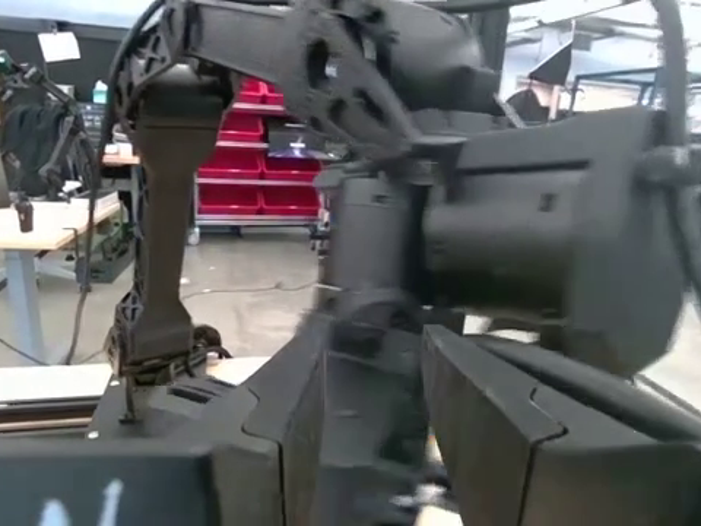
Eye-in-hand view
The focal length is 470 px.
Operator: If I drew a straight line from the spot at (405, 354) to the spot at (82, 468), how long would it be? [centimetres]
Robot: approx. 14.6 cm
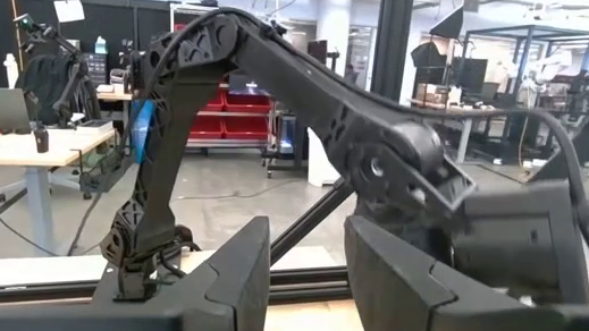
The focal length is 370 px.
Operator: If I drew a straight line from the spot at (309, 306) to the spot at (67, 245), how long would it be? [centimetres]
Robot: approx. 216.2 cm
